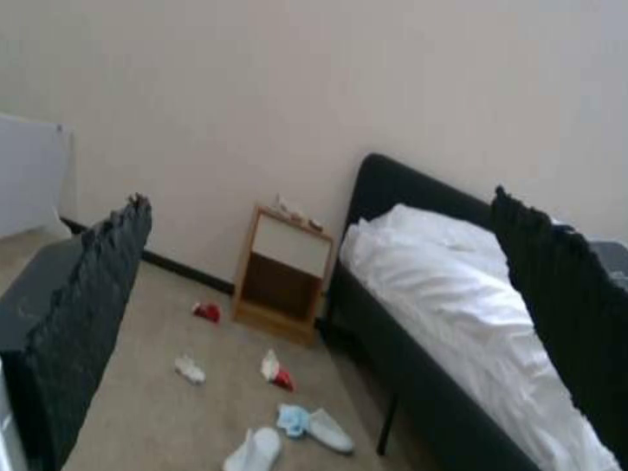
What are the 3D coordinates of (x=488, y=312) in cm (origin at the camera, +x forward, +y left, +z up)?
(110.4, -44.2, -14.7)

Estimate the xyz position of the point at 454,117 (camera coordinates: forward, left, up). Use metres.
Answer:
(2.494, -0.818, 0.524)

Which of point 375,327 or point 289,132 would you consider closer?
point 375,327

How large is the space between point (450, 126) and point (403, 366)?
4.567 feet

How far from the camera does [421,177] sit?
8.090 feet

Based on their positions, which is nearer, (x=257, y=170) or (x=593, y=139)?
(x=257, y=170)

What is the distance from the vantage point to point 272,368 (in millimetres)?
1660

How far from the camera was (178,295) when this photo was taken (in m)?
2.040

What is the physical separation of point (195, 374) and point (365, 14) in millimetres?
1720

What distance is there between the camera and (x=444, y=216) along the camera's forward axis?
2.524 m

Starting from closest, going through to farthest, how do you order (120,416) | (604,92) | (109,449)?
(109,449) < (120,416) < (604,92)

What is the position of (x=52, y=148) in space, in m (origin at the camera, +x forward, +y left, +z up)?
(1.963, 1.280, 0.319)

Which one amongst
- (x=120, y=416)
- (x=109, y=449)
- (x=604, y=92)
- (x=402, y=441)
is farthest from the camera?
(x=604, y=92)

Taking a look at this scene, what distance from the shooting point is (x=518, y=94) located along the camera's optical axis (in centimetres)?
253.2

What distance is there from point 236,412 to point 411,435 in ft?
2.428

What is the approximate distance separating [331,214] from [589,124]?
5.391 ft

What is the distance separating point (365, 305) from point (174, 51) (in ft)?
4.633

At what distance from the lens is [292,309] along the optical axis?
2.280 meters

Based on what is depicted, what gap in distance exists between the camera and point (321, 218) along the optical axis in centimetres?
243.4

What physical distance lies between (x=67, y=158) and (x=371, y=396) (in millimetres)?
1802

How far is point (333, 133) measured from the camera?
93.99 inches

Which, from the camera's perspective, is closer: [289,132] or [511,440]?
[511,440]

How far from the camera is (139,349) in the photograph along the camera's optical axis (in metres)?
1.435
